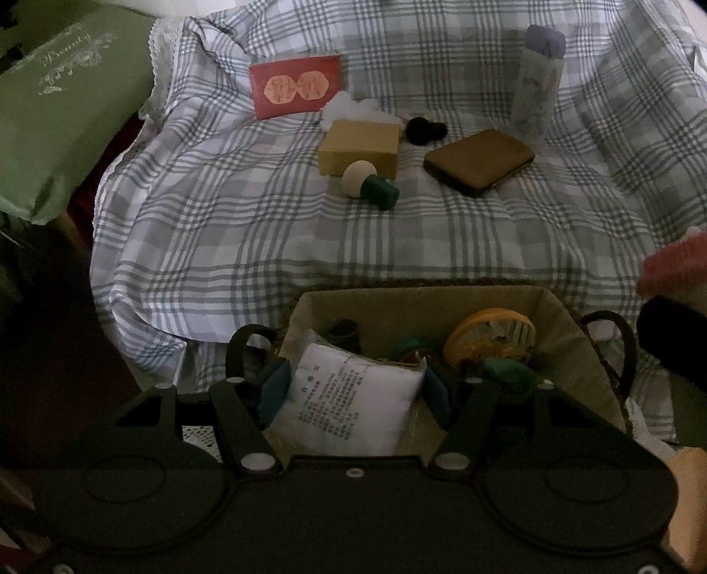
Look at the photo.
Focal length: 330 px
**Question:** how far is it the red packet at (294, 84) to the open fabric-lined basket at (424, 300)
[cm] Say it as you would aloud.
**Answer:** thirty-nine centimetres

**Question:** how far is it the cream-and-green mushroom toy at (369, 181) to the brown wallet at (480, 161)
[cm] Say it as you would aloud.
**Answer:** fourteen centimetres

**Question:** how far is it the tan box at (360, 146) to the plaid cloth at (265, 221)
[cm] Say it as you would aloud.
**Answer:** thirteen centimetres

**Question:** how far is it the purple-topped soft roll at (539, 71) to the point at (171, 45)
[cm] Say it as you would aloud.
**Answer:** fifty-seven centimetres

